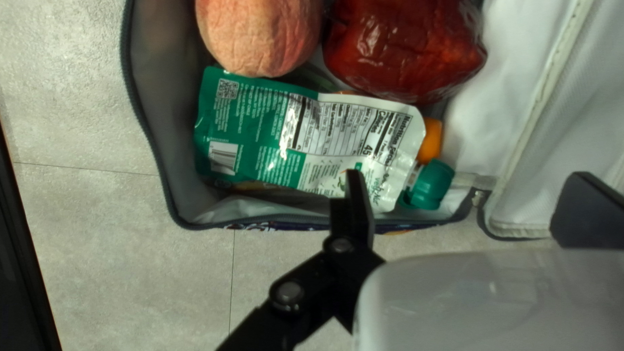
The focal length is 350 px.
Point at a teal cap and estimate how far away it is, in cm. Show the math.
Position in the image: (421, 198)
Edges: (415, 208), (440, 161)
Apparent span = sqrt((440 - 415)**2 + (208 - 161)**2) = 53 px
Real span ~ 3.2 cm
Distance = focal length * real span / apparent span = 350 * 3.2 / 53 = 21.1 cm
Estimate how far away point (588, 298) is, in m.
0.070
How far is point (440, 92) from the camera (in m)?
0.203
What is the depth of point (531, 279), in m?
0.075
